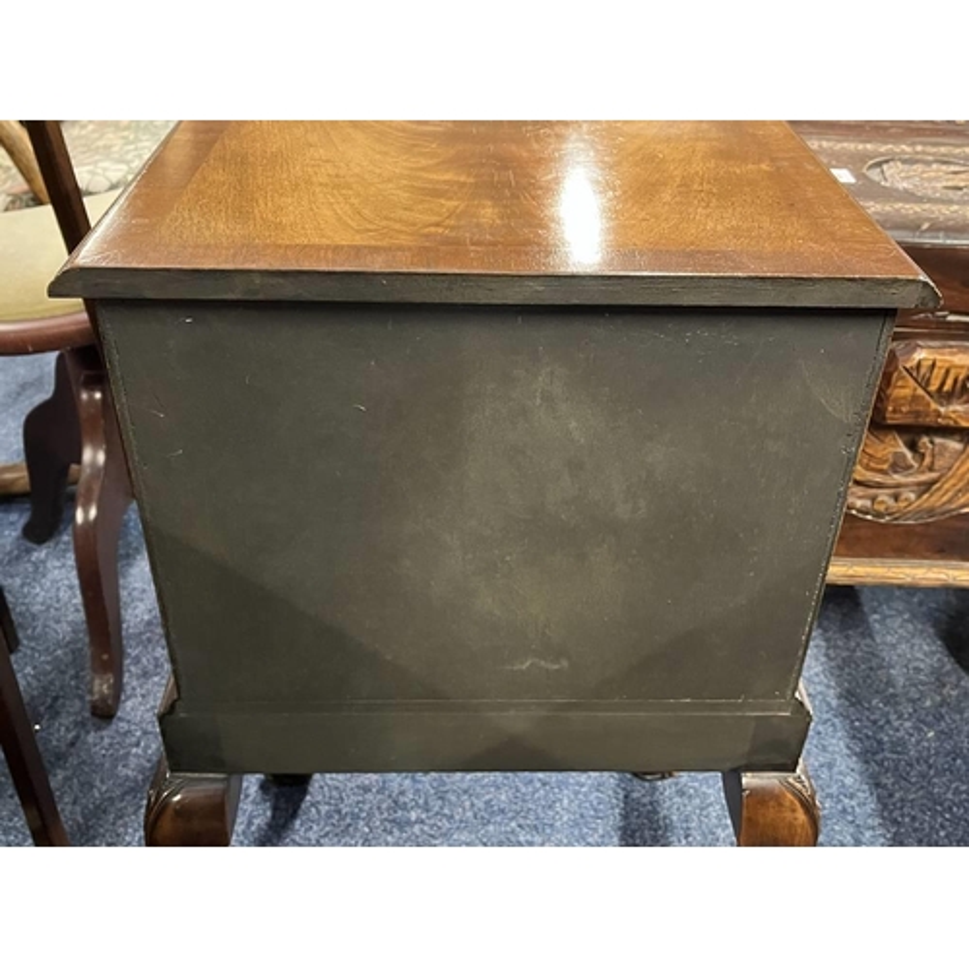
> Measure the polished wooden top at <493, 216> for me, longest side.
46.0 centimetres
